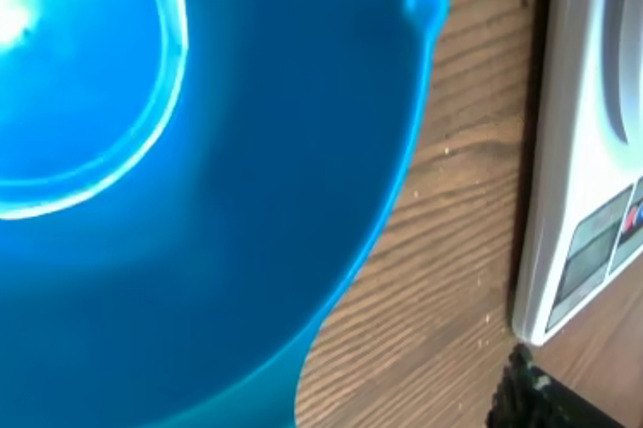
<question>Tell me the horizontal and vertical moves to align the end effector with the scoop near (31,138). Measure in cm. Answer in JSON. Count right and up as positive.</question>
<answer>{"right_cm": -4.7, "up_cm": 4.0}</answer>
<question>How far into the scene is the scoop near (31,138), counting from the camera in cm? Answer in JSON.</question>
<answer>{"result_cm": 9.1}</answer>
